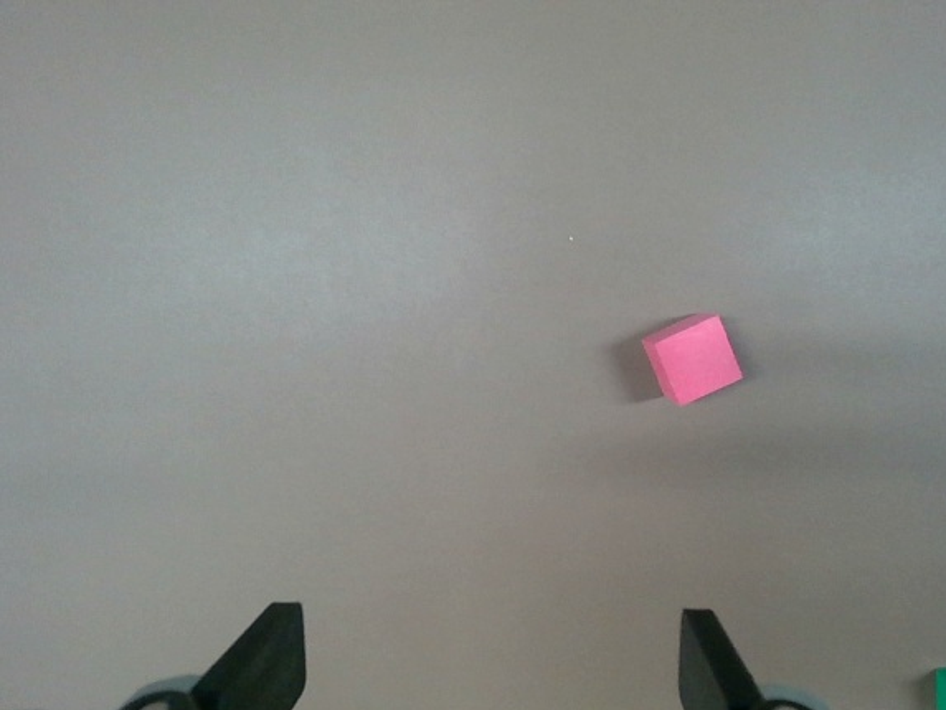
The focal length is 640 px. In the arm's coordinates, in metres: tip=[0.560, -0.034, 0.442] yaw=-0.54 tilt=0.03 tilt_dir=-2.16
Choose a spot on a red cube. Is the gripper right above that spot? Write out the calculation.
Red cube: at (692, 362)
Going straight down, the gripper lands at: (523, 411)
Error right in the picture ≈ 0.145 m
Error up in the picture ≈ 0.048 m
Picture right, in the arm's axes = (cos(yaw), sin(yaw)) = (cos(-0.54), sin(-0.54)) = (0.858, -0.514)
Picture up, in the arm's axes = (-sin(yaw), cos(yaw)) = (0.514, 0.858)
Move = error right · picture right + error up · picture up = 0.145 · (0.858, -0.514) + 0.048 · (0.514, 0.858) = (0.149, -0.033) m
Goal = tip + move = (0.560, -0.034) + (0.149, -0.033) = (0.709, -0.067) m
Length of the move = √(0.149² + (-0.033)²) = 0.153 m
Lined up (within 0.02 m)? 0.153 ≥ 0.02, so no
